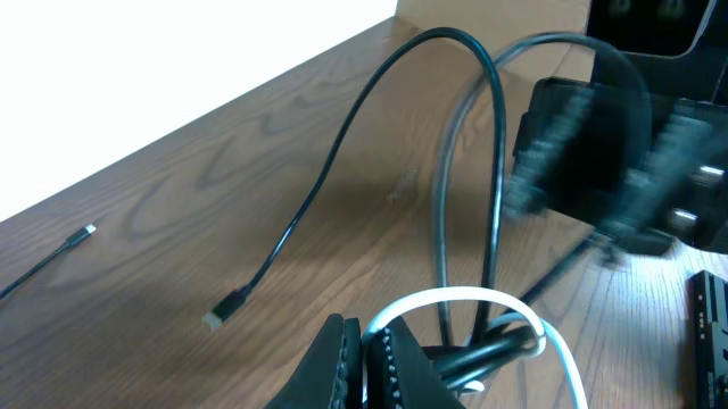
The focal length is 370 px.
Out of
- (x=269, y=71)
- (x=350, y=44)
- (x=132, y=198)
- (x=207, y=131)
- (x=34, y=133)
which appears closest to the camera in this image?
(x=34, y=133)

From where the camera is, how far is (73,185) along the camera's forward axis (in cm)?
44.2

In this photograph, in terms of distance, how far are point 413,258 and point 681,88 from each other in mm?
333

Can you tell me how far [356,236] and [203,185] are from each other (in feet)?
0.693

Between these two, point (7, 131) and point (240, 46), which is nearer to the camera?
point (7, 131)

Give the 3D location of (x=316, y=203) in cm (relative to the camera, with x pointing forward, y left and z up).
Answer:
(49.8, 6.7, 0.1)

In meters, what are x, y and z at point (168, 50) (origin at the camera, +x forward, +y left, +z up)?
(0.453, 0.245, 0.191)

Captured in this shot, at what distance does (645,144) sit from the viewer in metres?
0.156

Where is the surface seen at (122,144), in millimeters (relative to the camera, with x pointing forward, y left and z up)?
(470, 314, 77)

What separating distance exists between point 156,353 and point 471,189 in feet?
1.516

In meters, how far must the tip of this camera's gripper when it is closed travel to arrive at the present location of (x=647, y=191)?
0.145

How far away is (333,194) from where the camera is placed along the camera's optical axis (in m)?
0.515

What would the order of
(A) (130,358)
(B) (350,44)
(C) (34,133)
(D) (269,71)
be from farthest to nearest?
(B) (350,44), (D) (269,71), (C) (34,133), (A) (130,358)

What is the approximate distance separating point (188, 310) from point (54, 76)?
268mm

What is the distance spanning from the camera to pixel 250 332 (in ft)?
1.226

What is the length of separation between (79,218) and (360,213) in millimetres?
330

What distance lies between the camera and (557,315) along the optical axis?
460 millimetres

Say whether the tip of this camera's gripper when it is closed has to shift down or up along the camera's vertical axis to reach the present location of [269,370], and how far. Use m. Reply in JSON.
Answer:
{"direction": "down", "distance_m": 0.126}

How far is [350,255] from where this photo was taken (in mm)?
458

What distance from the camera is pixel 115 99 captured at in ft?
1.410

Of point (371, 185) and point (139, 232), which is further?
point (371, 185)

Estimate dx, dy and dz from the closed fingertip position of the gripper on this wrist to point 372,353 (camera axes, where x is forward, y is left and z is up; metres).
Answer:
(-0.015, -0.002, 0.001)

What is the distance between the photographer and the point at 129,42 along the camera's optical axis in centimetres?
40.6

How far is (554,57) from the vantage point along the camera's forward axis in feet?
2.629

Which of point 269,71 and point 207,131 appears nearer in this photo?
point 207,131

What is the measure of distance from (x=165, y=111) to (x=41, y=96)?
14.8 centimetres

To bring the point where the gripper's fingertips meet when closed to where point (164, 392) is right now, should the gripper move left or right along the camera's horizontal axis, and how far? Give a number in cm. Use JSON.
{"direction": "left", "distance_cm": 17.9}
